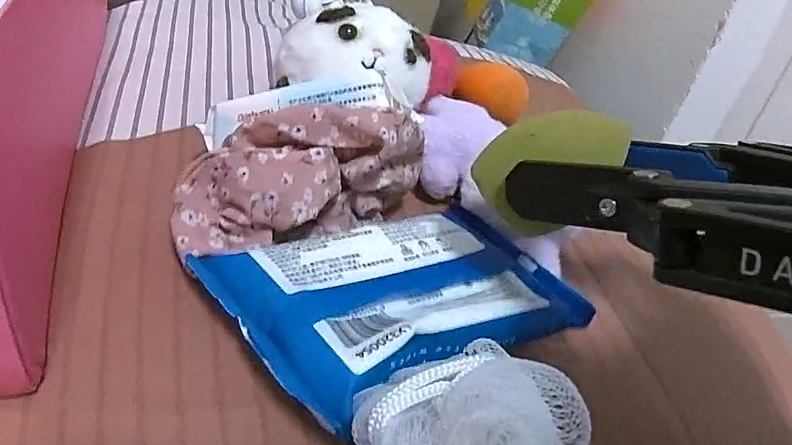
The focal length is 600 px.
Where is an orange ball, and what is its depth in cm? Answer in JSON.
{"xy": [488, 83], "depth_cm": 33.8}
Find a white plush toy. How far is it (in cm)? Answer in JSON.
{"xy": [341, 36], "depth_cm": 24.8}
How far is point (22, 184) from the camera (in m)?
0.13
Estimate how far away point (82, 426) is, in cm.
14.7
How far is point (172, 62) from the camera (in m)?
0.30
